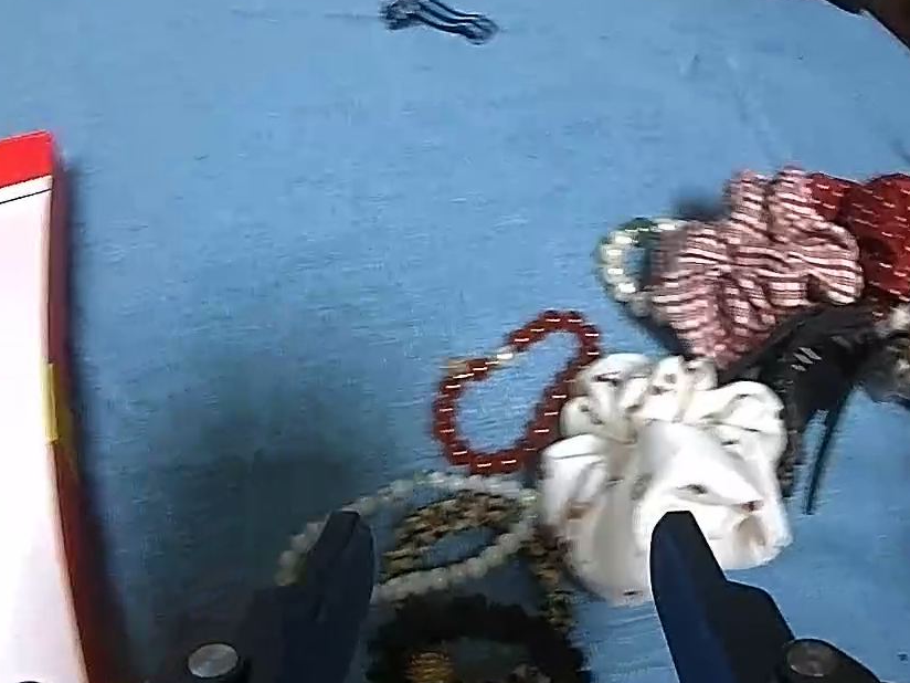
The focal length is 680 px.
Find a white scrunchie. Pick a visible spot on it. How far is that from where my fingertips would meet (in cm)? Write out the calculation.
Where the fingertips would meet: pixel (512, 529), depth ≈ 13.1 cm
White scrunchie: pixel (657, 439), depth ≈ 16.0 cm
Forward = object depth - fingertip depth = 16.0 - 13.1 = 2.9 cm
Right of the fingertips ≈ 3.5 cm
Down from the fingertips ≈ -1.4 cm
Total distance = √(forward² + right² + down²) = √(2.9² + 3.5² + (-1.4)²) = 4.8 cm
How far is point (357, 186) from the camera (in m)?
0.27
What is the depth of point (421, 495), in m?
0.20
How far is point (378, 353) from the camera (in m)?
0.23
